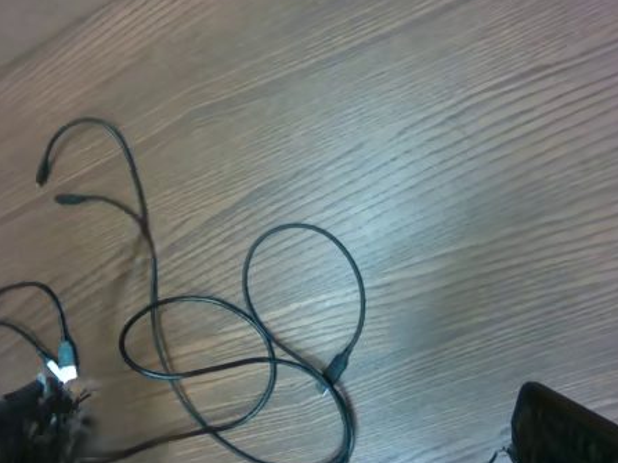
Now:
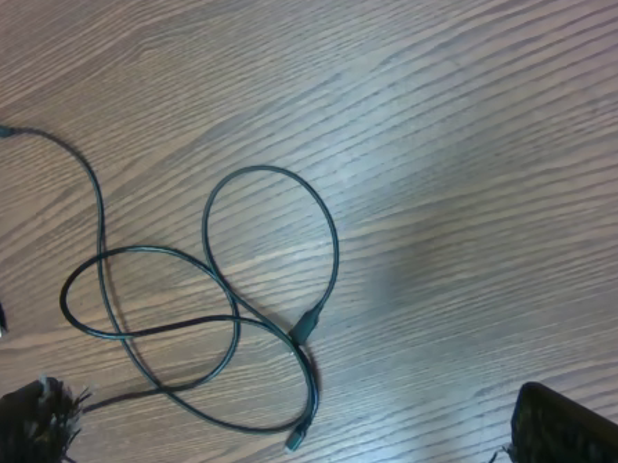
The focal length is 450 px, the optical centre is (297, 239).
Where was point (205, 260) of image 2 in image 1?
[245, 308]
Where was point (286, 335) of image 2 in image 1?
[322, 375]
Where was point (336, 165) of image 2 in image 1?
[361, 221]
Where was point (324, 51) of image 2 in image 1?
[347, 126]
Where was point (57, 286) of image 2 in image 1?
[115, 332]
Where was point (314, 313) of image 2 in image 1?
[344, 355]
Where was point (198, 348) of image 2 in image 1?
[237, 390]
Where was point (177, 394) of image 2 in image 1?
[220, 434]
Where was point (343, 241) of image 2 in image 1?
[369, 288]
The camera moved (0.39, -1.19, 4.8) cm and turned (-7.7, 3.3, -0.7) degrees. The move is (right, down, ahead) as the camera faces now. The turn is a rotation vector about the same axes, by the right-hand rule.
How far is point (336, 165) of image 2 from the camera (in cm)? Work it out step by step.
In image 1: (361, 221)
Lens distortion: small
Corrected for the turn = (361, 221) rotated by (7.7, -3.3, 0.7) degrees = (336, 161)
Parallax in y = 161 - 165 = -4 px, too small to triangulate
Depth ≈ 37.1 cm
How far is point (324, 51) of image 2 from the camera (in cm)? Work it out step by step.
In image 1: (347, 126)
Lens distortion: small
Corrected for the turn = (347, 126) rotated by (7.7, -3.3, 0.7) degrees = (324, 60)
Parallax in y = 60 - 51 = 9 px, too small to triangulate
Depth ≈ 36.2 cm
